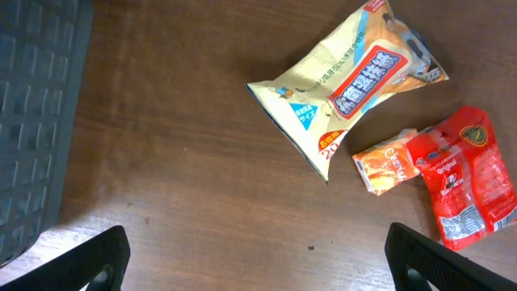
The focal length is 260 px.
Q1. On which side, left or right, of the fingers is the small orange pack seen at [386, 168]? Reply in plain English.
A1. To line up with the small orange pack seen at [386, 168], the gripper must shift right.

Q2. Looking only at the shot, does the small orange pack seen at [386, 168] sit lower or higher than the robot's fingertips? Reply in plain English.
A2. The small orange pack seen at [386, 168] is higher in the shot.

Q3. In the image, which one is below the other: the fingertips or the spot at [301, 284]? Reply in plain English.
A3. In the image, the spot at [301, 284] is below the fingertips.

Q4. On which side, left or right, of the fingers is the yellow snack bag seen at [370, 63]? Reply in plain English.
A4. To line up with the yellow snack bag seen at [370, 63], the gripper must shift right.

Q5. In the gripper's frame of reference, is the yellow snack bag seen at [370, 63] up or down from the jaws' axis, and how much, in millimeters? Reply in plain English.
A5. The TCP, moving up or down in the gripper's frame to center on the yellow snack bag seen at [370, 63], needs to go 29 mm up.

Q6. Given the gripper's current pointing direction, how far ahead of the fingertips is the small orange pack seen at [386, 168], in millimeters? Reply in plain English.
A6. The forward distance from the fingertips along the approach axis to the small orange pack seen at [386, 168] is 187 mm.

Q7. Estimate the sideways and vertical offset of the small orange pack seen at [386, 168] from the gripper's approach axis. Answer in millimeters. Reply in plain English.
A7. Aligning the claw with the small orange pack seen at [386, 168] in the gripper's frame takes 146 mm right and 82 mm down.

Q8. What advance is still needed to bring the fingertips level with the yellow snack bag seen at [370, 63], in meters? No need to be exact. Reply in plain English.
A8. Measured along the approach axis, the fingertips are short of the yellow snack bag seen at [370, 63] by 0.22 m.

